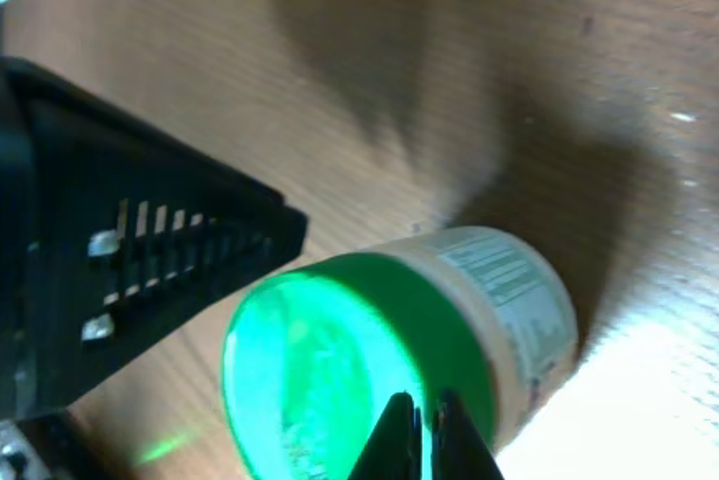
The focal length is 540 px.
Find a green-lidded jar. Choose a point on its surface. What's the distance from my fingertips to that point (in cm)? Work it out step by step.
Where the fingertips would meet: pixel (414, 438), depth ~ 9.5 cm
Green-lidded jar: pixel (432, 312), depth ~ 11.8 cm
Ahead = object depth - fingertip depth = 11.8 - 9.5 = 2.3 cm
Right of the fingertips ~ 0.4 cm
Down from the fingertips ~ -1.9 cm
Distance = sqrt(ahead**2 + right**2 + down**2) = sqrt(2.3**2 + 0.4**2 + (-1.9)**2) = 3.0 cm
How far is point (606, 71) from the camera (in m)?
0.154
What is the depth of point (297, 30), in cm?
21.8
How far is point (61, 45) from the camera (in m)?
0.330
